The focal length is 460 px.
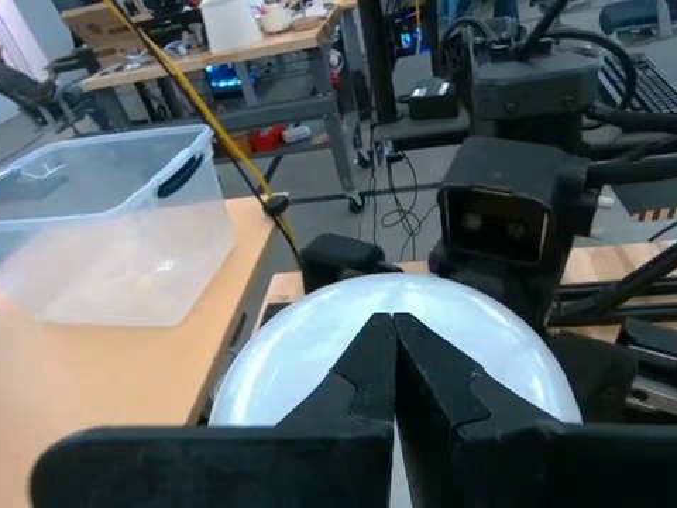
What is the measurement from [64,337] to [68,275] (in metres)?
0.165

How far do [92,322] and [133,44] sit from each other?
2.197 meters

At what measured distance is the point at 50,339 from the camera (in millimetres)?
927

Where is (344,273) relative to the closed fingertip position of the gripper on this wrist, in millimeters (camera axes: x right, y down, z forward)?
(-11, -10, 137)

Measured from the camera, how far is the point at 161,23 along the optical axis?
247.8cm

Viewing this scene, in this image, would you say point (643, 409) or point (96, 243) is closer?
point (643, 409)

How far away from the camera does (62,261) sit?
0.808 m

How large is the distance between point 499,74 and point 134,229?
653mm

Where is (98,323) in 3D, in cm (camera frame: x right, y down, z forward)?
(-48.0, 14.0, 92.7)

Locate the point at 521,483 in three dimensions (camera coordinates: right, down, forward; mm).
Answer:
(17, 22, 43)

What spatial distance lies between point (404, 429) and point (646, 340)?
16.4 centimetres

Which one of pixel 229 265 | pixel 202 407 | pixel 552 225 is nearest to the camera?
pixel 552 225

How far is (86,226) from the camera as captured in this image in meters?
0.737

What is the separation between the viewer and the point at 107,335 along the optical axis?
90.0 cm

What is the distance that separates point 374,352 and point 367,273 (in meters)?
0.163

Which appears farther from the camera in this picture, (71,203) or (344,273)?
(71,203)

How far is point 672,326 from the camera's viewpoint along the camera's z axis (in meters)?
0.653

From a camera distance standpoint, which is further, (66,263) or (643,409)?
(66,263)

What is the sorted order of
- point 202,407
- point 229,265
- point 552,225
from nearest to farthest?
point 552,225, point 202,407, point 229,265

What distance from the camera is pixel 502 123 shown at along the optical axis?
0.245 meters

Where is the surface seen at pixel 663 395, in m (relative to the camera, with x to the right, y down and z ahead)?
(0.145, 0.063, 0.196)

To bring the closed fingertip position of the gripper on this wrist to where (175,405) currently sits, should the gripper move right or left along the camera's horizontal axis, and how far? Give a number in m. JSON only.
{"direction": "left", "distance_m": 0.269}

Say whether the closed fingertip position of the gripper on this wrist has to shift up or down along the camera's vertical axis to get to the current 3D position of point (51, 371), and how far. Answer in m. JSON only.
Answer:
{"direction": "down", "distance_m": 0.195}

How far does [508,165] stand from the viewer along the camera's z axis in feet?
0.677

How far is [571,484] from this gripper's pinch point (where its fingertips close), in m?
0.073

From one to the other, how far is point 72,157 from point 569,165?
43.59 inches

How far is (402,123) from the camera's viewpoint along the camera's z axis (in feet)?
3.793
